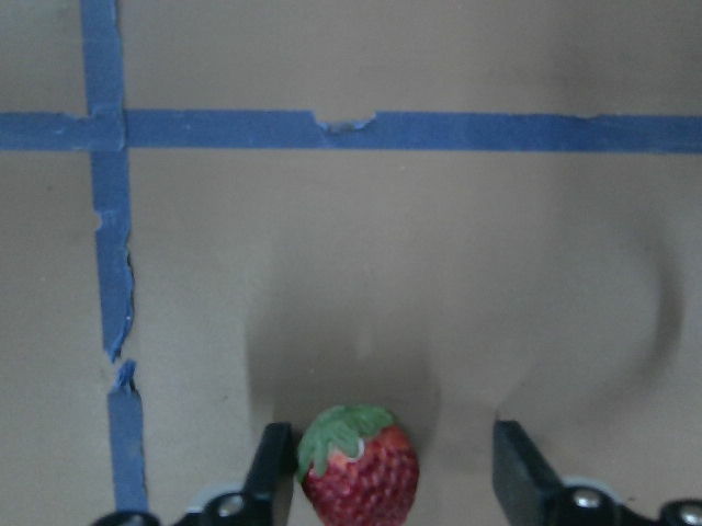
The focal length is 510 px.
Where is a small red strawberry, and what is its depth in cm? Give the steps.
Pixel: (357, 457)
Endpoints: (299, 465), (417, 465)
Size in the image = 417 − 299 = 118 px
True size ≈ 3.0 cm
Depth = focal length × true size / size in the image = 510 × 3.0 / 118 = 13.0 cm
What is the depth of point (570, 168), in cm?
13.7
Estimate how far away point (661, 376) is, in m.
0.148
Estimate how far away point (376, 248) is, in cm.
14.0
